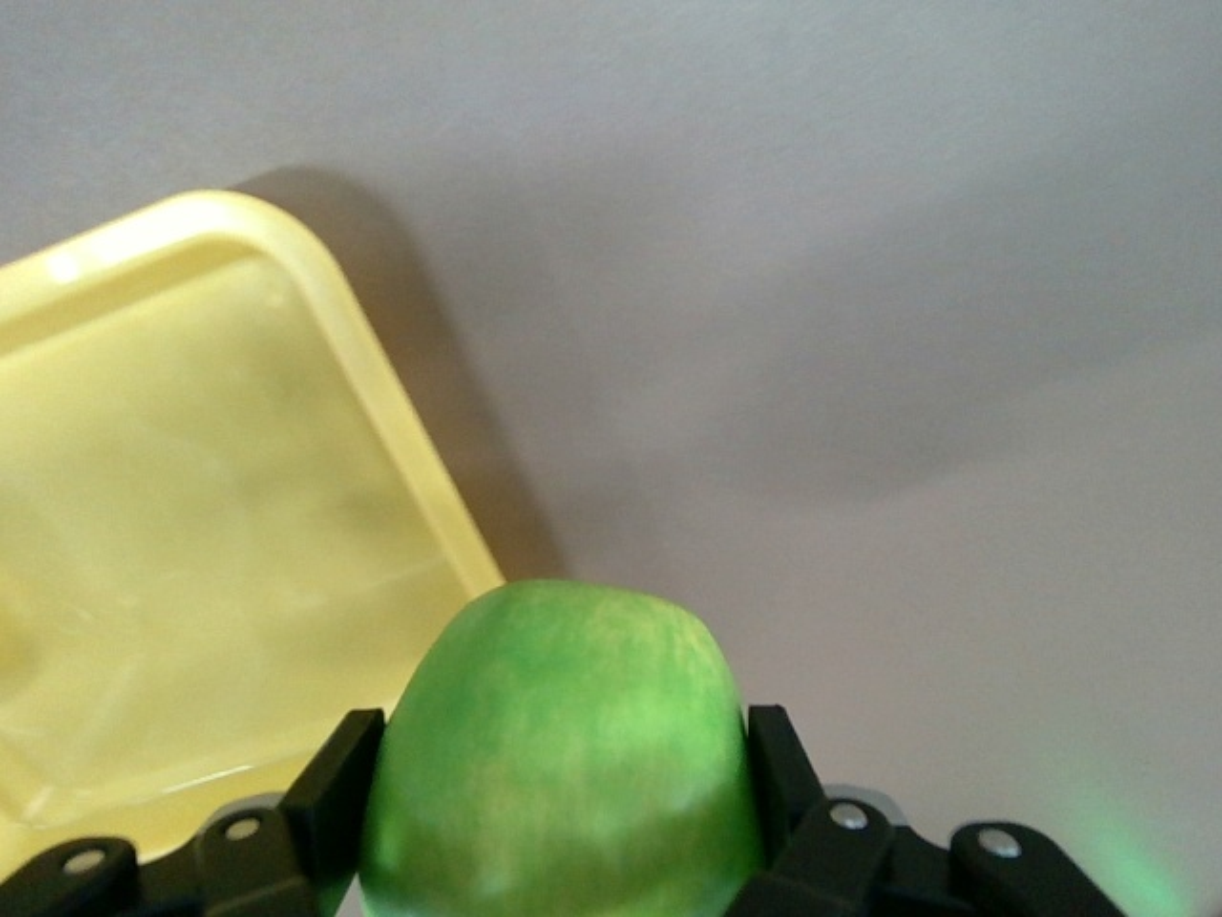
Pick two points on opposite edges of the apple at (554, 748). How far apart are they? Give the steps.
Actual size ≈ 6.6 cm
Edges: (380, 748), (745, 748)
Size in pixels = 745 - 380 = 365 px
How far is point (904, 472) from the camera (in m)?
0.30
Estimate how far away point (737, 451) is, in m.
0.29
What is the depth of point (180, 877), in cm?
10.4
